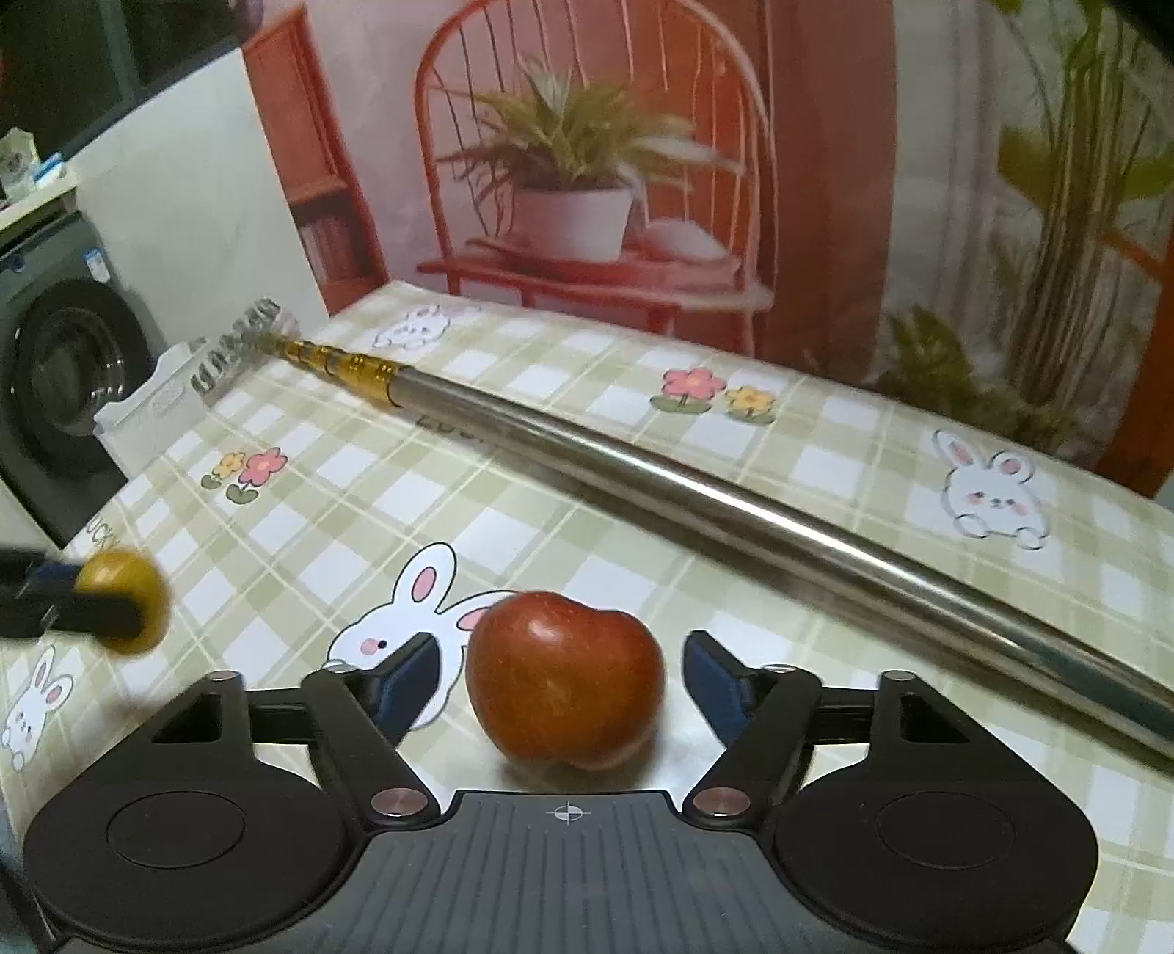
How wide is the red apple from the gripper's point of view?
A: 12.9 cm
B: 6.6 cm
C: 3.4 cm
B
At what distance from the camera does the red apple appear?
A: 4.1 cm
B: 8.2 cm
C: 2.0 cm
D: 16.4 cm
D
